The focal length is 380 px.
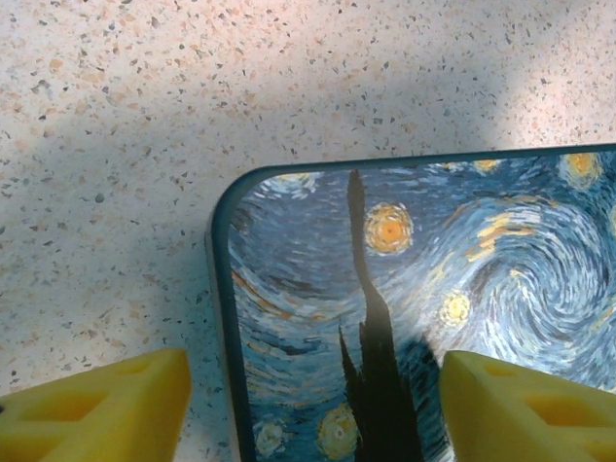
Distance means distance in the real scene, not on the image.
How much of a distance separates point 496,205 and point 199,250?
0.10 metres

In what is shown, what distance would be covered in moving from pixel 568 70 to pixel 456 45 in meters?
0.08

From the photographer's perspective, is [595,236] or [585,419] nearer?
[585,419]

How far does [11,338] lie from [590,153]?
0.640 ft

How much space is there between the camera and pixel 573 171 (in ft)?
0.36

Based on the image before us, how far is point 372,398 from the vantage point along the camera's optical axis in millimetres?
87

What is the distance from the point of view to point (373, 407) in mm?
87

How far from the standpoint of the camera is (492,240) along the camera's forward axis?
99 mm

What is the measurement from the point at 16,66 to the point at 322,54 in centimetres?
11.7

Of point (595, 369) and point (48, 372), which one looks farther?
point (48, 372)

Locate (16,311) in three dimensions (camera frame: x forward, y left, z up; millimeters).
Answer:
(128, 99, -27)

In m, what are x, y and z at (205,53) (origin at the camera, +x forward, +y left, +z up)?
(0.153, 0.041, 0.072)

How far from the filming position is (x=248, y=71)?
0.16 meters

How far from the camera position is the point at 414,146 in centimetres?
18.2

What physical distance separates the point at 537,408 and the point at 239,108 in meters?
0.14

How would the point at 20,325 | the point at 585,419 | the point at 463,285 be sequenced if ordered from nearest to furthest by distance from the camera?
the point at 585,419, the point at 463,285, the point at 20,325

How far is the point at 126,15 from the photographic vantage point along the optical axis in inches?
5.65

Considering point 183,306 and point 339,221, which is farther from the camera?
point 183,306

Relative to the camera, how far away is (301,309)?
8.2 cm

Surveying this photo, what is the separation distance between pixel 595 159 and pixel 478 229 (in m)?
0.05

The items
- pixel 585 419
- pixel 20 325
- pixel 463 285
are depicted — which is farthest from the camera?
pixel 20 325

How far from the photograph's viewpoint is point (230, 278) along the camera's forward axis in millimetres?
77

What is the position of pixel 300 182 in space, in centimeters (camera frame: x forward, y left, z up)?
(8.3, 0.2, 1.1)
